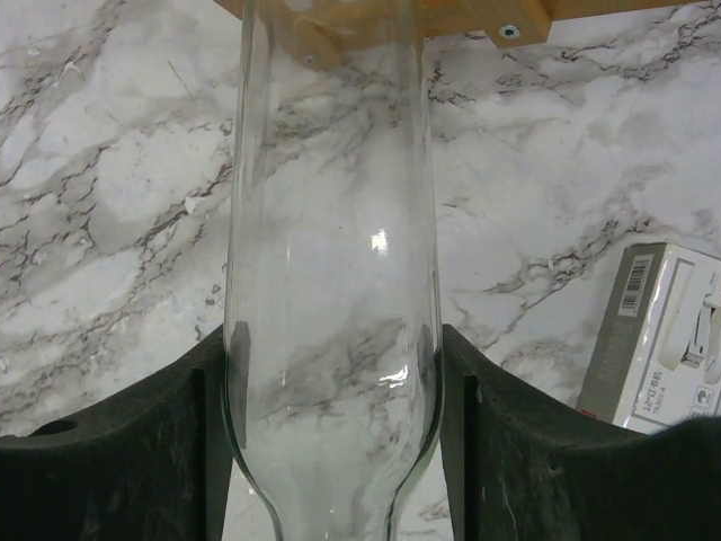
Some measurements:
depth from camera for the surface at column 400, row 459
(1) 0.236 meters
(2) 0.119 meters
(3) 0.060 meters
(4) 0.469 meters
2
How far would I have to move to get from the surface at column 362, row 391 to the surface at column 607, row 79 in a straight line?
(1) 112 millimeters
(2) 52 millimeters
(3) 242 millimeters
3
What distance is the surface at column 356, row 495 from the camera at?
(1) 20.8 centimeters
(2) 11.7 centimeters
2
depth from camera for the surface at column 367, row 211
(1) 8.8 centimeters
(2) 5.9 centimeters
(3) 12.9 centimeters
3
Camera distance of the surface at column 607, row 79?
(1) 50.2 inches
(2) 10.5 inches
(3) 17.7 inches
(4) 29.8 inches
2
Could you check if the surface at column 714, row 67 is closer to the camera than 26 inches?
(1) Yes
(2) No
1
